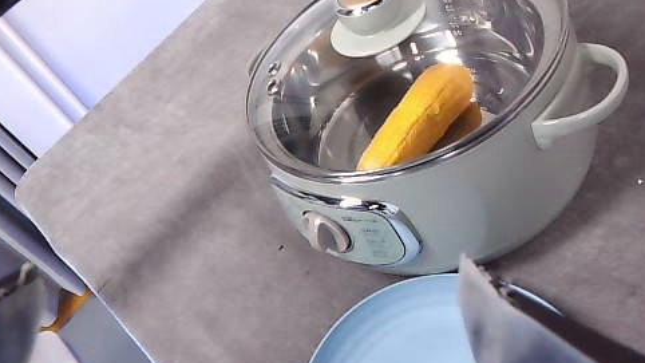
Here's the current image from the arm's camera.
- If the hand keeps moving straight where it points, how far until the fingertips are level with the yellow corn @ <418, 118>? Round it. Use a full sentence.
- The fingertips would come level with the yellow corn @ <418, 118> after a forward move of 34 centimetres.
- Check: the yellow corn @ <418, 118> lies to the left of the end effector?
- Nope
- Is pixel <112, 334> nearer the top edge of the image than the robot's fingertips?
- Nope.
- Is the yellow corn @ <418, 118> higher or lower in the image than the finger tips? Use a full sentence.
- In the image, the yellow corn @ <418, 118> appears higher than the finger tips.
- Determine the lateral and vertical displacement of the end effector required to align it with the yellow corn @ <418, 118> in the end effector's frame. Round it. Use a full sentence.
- Aligning the claw with the yellow corn @ <418, 118> in the gripper's own frame takes 13 centimetres right and 6 centimetres down.
